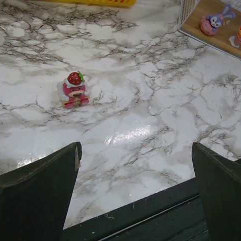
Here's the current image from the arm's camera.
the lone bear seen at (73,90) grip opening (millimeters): 48
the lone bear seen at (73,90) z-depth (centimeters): 32.2
